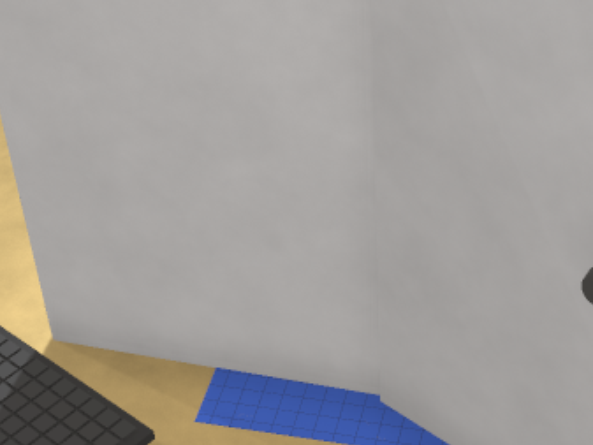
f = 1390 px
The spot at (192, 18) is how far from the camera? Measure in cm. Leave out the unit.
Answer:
98.6
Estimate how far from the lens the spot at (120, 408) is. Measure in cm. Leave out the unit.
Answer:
115.9
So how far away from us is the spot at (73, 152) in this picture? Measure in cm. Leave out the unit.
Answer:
109.9
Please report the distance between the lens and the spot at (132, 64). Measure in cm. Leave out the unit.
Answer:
102.7
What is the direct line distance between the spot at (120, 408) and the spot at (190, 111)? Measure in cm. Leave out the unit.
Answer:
27.7
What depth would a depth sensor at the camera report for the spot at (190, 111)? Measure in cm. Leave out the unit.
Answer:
103.9
